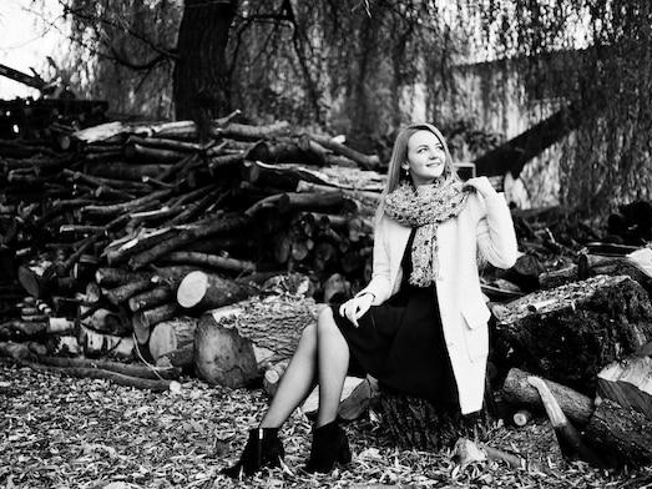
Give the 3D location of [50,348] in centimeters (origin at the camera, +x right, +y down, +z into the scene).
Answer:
(-201, 76, 581)

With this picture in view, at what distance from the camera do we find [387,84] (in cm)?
999

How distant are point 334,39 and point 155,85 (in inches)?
99.1

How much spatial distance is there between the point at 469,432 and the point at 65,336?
3.53 meters

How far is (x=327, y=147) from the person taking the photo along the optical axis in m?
7.39

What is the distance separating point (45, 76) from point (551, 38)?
5.35 meters

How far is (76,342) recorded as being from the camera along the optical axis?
19.2 ft

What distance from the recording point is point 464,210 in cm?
347

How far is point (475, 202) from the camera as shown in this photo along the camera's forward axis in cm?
346

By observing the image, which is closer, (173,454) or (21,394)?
(173,454)

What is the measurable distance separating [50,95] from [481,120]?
4.94 meters

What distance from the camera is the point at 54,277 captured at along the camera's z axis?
6052 millimetres

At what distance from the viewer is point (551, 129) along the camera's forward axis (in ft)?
24.3

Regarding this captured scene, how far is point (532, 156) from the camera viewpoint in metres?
8.16

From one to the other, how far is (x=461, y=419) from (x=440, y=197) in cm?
98

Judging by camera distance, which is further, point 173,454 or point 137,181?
point 137,181

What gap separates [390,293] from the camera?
11.8 ft

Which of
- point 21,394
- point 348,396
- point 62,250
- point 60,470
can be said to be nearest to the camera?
point 60,470

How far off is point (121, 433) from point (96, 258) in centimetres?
203

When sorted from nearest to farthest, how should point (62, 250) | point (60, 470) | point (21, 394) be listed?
point (60, 470) → point (21, 394) → point (62, 250)

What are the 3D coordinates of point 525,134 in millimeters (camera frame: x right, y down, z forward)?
(2025, -1121, 8151)

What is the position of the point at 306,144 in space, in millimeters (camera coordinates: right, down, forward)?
(-164, -823, 6543)

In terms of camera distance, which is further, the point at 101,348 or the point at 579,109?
the point at 579,109
